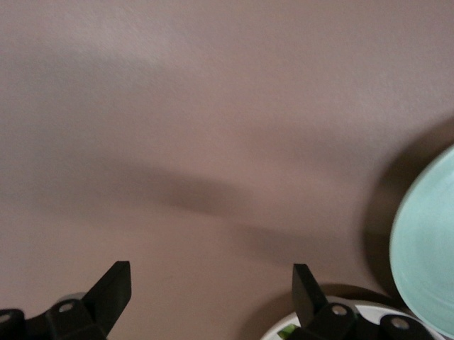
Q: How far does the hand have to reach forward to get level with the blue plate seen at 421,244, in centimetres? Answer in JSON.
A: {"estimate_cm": 6.2}
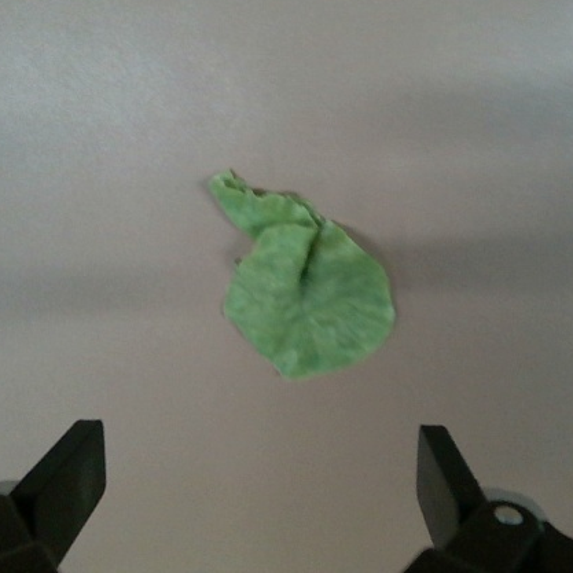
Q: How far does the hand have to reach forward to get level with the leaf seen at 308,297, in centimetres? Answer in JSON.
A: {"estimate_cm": 17.8}
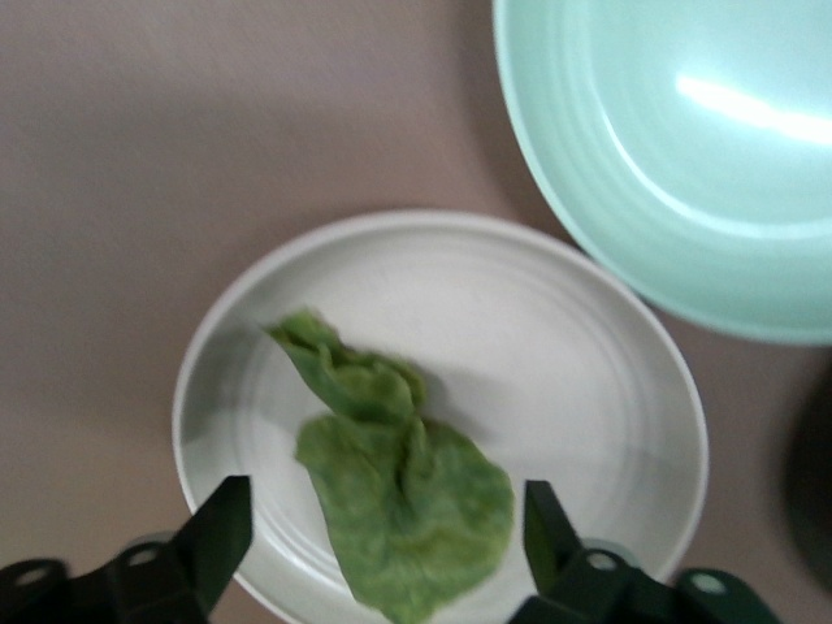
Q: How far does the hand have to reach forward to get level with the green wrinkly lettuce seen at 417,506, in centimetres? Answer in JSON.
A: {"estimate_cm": 1.7}
